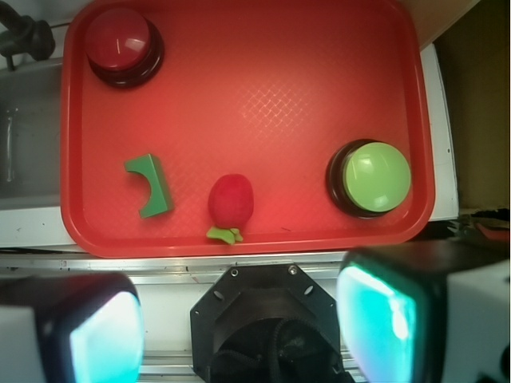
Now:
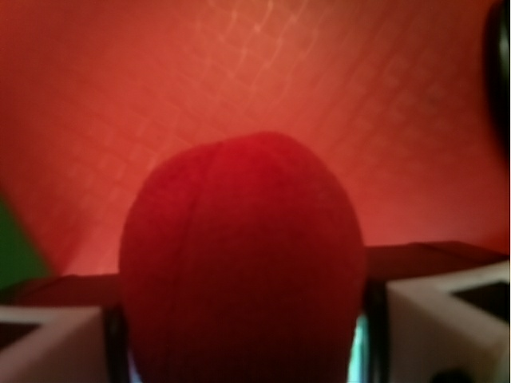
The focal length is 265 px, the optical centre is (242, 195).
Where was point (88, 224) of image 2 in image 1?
[192, 190]
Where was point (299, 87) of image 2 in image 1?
[273, 162]
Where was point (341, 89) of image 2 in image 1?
[286, 166]
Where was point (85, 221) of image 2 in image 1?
[192, 189]
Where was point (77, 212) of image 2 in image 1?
[190, 185]
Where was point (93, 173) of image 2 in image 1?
[200, 173]
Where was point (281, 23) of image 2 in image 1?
[271, 142]
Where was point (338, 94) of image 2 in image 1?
[284, 167]
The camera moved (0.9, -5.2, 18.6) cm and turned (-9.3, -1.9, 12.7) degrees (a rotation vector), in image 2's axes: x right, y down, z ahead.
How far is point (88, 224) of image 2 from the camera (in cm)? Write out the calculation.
Match in image 1: (192, 190)
Lens distortion: small
Without the rotation = (192, 190) rotated by (9.3, 1.9, -12.7) degrees = (196, 157)
Disparity in x = 196 − 88 = 108 px
Pixels from centre = 196 − 242 = -46 px
Depth = (focal length × move right − pixels from centre × move ahead) ÷ disparity = (265 × 0.9 − (-46) × 18.6) ÷ 108 = (238.5 − (-855.6)) ÷ 108 = 1094.1 ÷ 108 = 10.1 cm
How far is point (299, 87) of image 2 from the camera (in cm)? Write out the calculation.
Match in image 1: (273, 162)
Lens distortion: small
Without the rotation = (273, 162) rotated by (9.3, 1.9, -12.7) degrees = (270, 110)
Disparity in x = 270 − 299 = -29 px
Pixels from centre = 270 − 242 = 28 px
Depth = (focal length × move right − pixels from centre × move ahead) ÷ disparity = (265 × 0.9 − 28 × 18.6) ÷ (-29) = (238.5 − 520.8) ÷ (-29) = -282.3 ÷ (-29) = 9.7 cm
